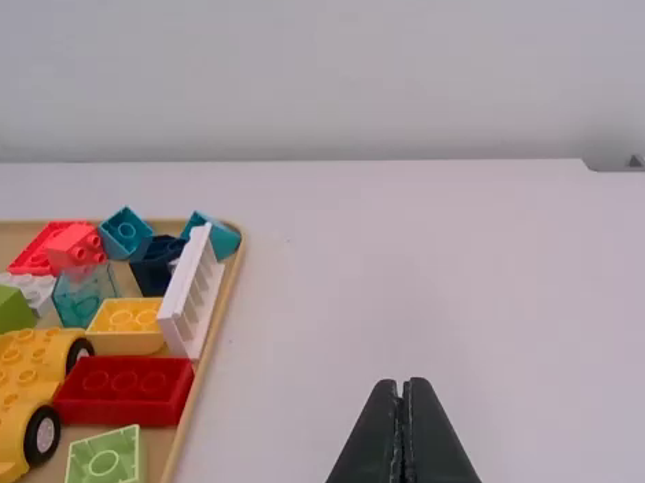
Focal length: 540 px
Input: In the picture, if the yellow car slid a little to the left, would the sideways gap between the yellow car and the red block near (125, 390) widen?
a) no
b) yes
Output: b
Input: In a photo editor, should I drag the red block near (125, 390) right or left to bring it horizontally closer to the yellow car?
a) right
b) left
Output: b
